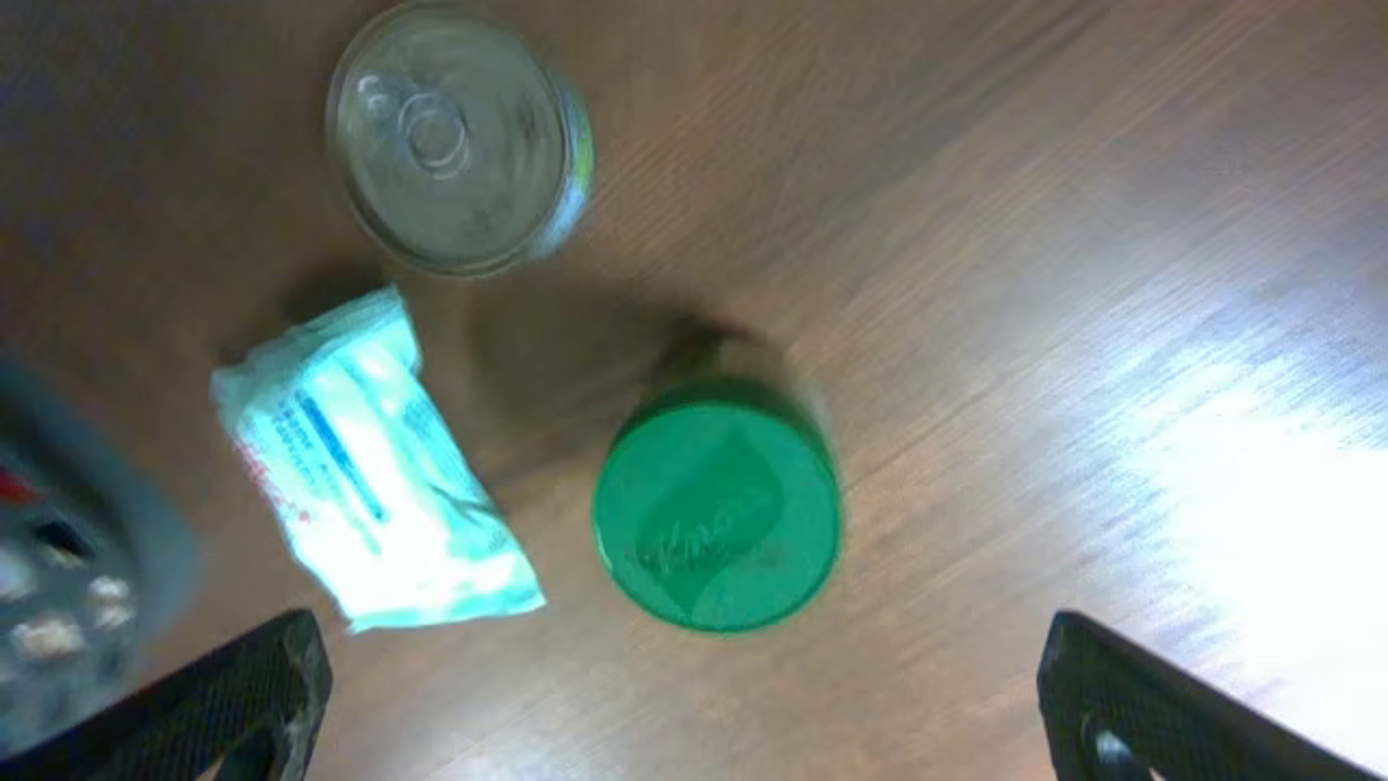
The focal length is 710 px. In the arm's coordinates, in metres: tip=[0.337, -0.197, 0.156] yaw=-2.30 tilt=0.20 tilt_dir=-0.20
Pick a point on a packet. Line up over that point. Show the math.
Packet: pixel (397, 532)
Going straight down, the gripper lands at: (724, 446)
Offset right in the image ≈ -0.114 m
Offset up in the image ≈ -0.051 m
Image right, in the arm's axes = (cos(yaw), sin(yaw)) = (cos(-2.30), sin(-2.30)) = (-0.666, -0.746)
Image up, in the arm's axes = (-sin(yaw), cos(yaw)) = (0.746, -0.666)
Move = offset right * image right + offset up * image up = -0.114 * (-0.666, -0.746) + (-0.051) * (0.746, -0.666) = (0.038, 0.119) m
Goal = tip + move = (0.337, -0.197) + (0.038, 0.119) = (0.375, -0.078) m
Distance to move = sqrt(0.038^2 + 0.119^2) = 0.125 m
Already lined up (within 0.02 m)? 0.125 >= 0.02, so no
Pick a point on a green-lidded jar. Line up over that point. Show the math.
Green-lidded jar: pixel (721, 502)
Going straight down, the gripper lands at: (724, 446)
Offset right in the image ≈ 0.000 m
Offset up in the image ≈ -0.015 m
Image right, in the arm's axes = (cos(yaw), sin(yaw)) = (cos(-2.30), sin(-2.30)) = (-0.666, -0.746)
Image up, in the arm's axes = (-sin(yaw), cos(yaw)) = (0.746, -0.666)
Move = offset right * image right + offset up * image up = 0.000 * (-0.666, -0.746) + (-0.015) * (0.746, -0.666) = (-0.011, 0.010) m
Goal = tip + move = (0.337, -0.197) + (-0.011, 0.010) = (0.326, -0.187) m
Distance to move = sqrt((-0.011)^2 + 0.010^2) = 0.015 m
Already lined up (within 0.02 m)? 0.015 < 0.02, so yes
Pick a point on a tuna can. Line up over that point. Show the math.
Tuna can: pixel (460, 139)
Going straight down, the gripper lands at: (724, 446)
Offset right in the image ≈ -0.083 m
Offset up in the image ≈ 0.077 m
Image right, in the arm's axes = (cos(yaw), sin(yaw)) = (cos(-2.30), sin(-2.30)) = (-0.666, -0.746)
Image up, in the arm's axes = (-sin(yaw), cos(yaw)) = (0.746, -0.666)
Move = offset right * image right + offset up * image up = -0.083 * (-0.666, -0.746) + 0.077 * (0.746, -0.666) = (0.113, 0.011) m
Goal = tip + move = (0.337, -0.197) + (0.113, 0.011) = (0.450, -0.186) m
Distance to move = sqrt(0.113^2 + 0.011^2) = 0.114 m
Already lined up (within 0.02 m)? 0.114 >= 0.02, so no
